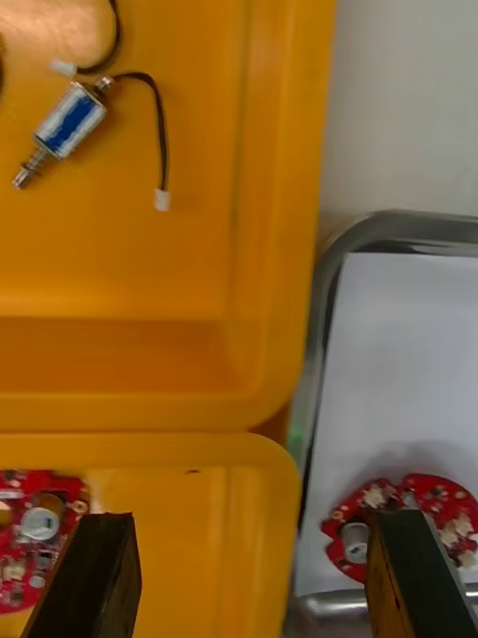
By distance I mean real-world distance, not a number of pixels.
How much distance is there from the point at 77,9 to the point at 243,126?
0.082 m

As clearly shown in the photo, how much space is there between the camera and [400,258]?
0.255 meters

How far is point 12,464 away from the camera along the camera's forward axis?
7.75 inches

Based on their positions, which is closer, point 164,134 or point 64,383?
point 64,383

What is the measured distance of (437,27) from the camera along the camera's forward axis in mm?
223

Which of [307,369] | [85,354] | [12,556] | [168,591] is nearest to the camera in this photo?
[85,354]

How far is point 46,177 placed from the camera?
0.738 ft

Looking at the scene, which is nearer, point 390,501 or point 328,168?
point 328,168

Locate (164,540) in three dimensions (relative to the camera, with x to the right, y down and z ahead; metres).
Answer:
(-0.041, 0.121, 0.294)

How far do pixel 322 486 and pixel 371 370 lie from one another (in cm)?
7.4

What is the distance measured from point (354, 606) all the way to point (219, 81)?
0.306 meters

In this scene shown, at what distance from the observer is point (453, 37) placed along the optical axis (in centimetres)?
22.5

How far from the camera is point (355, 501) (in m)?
0.292

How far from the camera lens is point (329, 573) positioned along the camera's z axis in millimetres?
319

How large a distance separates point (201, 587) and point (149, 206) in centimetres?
21.8

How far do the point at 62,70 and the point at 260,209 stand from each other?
0.340 feet

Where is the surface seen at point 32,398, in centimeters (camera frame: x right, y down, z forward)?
(-7.3, 2.8, 18.9)

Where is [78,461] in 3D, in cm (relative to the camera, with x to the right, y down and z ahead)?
(-6.0, 5.3, 20.0)

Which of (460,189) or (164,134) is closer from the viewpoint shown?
(164,134)

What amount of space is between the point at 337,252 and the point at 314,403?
0.276ft

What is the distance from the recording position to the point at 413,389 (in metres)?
0.282

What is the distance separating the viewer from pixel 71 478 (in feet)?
0.893

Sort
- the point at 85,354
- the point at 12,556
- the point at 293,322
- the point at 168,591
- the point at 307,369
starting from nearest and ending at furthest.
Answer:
the point at 293,322 < the point at 85,354 < the point at 307,369 < the point at 12,556 < the point at 168,591
